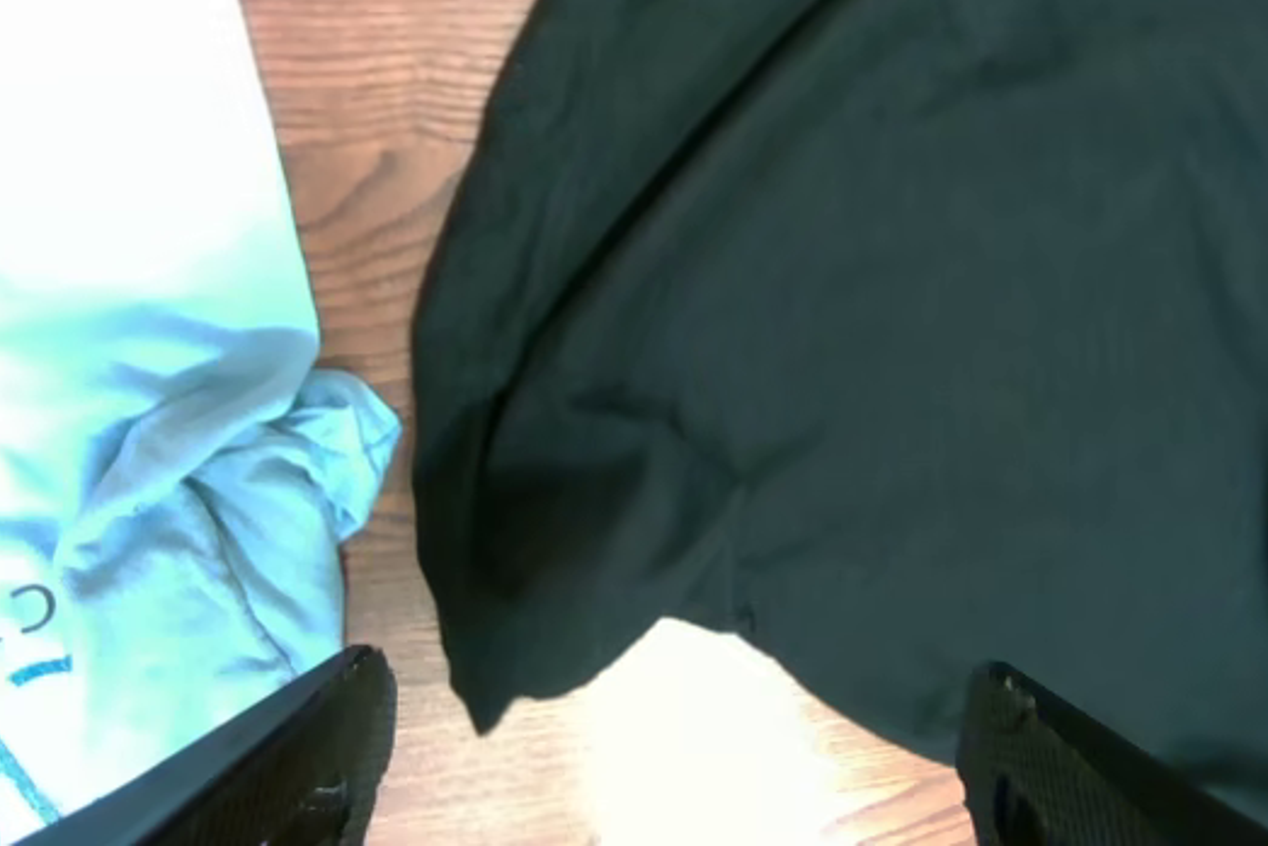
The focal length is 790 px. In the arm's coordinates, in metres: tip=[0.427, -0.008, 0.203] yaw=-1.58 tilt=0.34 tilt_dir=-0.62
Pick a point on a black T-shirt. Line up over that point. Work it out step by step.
Black T-shirt: at (934, 326)
Going straight down, the gripper lands at: (567, 405)
Gap right in the picture ≈ 0.149 m
Gap up in the picture ≈ 0.029 m
Picture right, in the arm's axes = (cos(yaw), sin(yaw)) = (cos(-1.58), sin(-1.58)) = (-0.009, -1.000)
Picture up, in the arm's axes = (-sin(yaw), cos(yaw)) = (1.000, -0.009)
Move = gap right * picture right + gap up * picture up = 0.149 * (-0.009, -1.000) + 0.029 * (1.000, -0.009) = (0.028, -0.149) m
Goal = tip + move = (0.427, -0.008) + (0.028, -0.149) = (0.455, -0.157) m
Distance to move = sqrt(0.028^2 + (-0.149)^2) = 0.152 m
Lined up before moving (within 0.02 m)? 0.152 >= 0.02, so no
